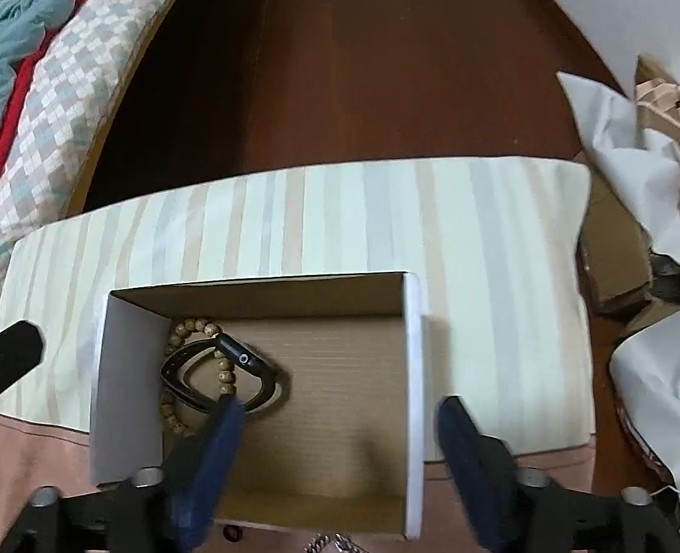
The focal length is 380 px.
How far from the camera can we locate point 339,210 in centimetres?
26.8

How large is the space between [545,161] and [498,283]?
0.396 ft

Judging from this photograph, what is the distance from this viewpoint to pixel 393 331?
0.230 m

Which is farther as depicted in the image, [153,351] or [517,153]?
[517,153]

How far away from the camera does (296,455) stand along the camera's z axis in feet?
0.709

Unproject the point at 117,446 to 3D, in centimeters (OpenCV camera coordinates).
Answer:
(-13.7, 10.1, 18.5)

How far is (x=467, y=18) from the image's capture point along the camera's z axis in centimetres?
96.2

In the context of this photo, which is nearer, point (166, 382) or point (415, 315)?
point (415, 315)

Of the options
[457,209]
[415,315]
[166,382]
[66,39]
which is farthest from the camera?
[66,39]

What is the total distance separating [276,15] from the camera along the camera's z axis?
3.678 ft

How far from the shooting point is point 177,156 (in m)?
0.940

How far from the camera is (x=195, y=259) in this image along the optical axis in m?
0.277

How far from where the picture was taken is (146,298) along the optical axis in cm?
21.0

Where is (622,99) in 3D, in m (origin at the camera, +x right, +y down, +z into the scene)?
(0.531, -0.350, 0.511)

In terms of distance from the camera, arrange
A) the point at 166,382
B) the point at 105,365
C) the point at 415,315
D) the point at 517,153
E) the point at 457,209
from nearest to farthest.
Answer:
the point at 415,315
the point at 105,365
the point at 166,382
the point at 457,209
the point at 517,153

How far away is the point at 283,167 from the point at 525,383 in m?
0.764

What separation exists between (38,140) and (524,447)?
25.82 inches

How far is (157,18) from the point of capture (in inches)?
23.99

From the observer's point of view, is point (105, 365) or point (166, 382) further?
point (166, 382)

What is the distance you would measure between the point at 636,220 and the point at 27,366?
0.701 meters

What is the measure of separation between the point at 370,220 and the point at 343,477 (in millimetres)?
171

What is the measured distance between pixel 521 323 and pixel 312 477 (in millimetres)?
164

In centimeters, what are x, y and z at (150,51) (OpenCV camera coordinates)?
(-76.8, -94.1, 120.9)
